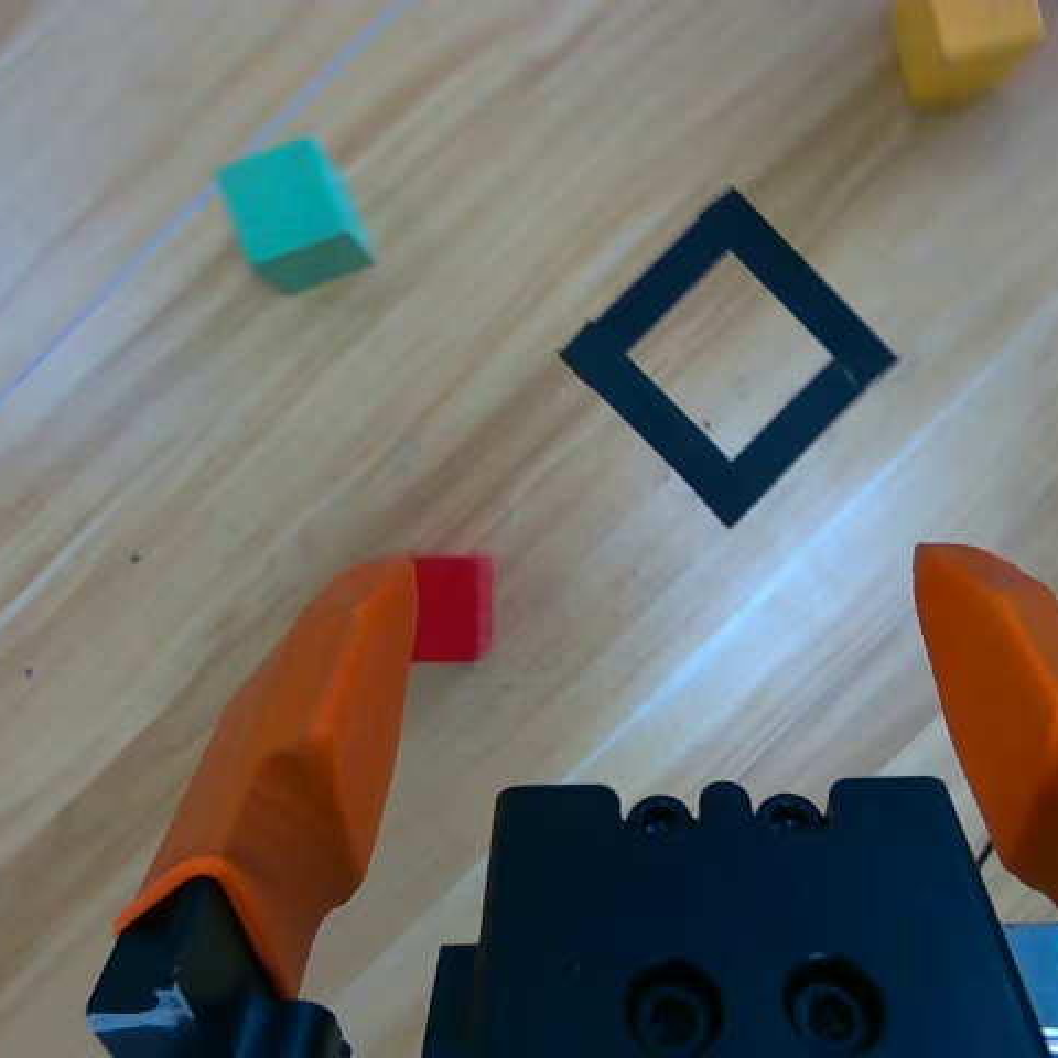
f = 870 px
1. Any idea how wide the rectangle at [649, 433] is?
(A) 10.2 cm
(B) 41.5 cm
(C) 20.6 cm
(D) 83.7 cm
(A)
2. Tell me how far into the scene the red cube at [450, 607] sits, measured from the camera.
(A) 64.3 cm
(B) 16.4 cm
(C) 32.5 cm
(C)
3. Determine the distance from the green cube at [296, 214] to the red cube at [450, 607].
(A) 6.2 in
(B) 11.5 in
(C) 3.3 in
(A)
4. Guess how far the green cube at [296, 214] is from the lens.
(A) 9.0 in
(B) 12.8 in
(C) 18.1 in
(B)
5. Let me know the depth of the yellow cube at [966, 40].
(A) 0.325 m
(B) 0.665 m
(A)
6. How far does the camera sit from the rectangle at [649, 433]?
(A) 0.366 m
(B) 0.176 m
(A)
